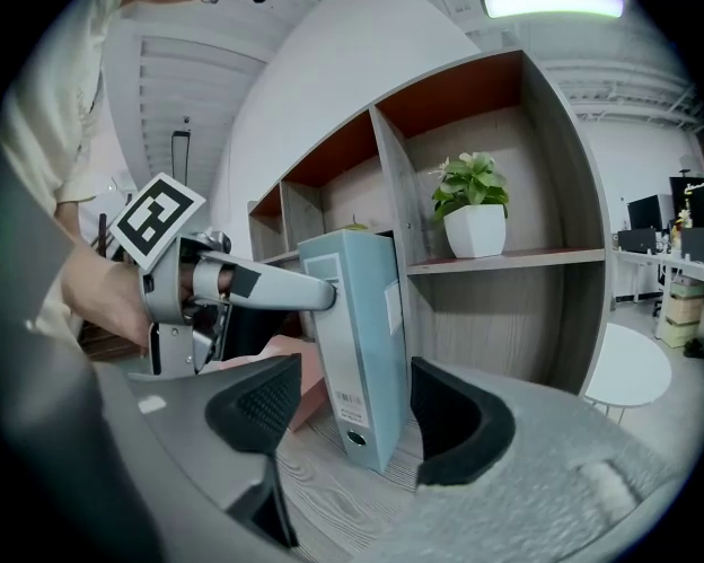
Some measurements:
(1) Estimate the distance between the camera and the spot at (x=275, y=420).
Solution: About 6.4 centimetres.
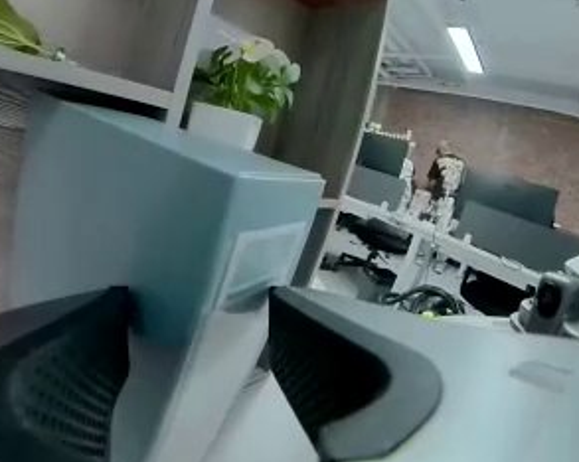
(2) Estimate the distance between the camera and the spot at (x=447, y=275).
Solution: About 387.1 centimetres.
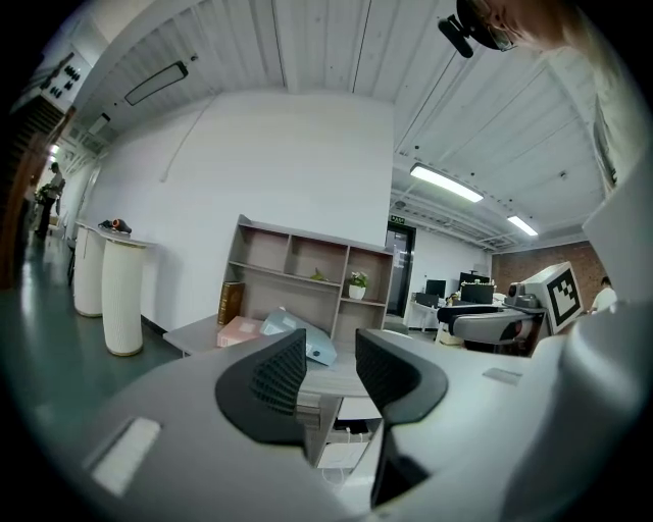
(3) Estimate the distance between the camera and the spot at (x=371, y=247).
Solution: About 89.8 centimetres.
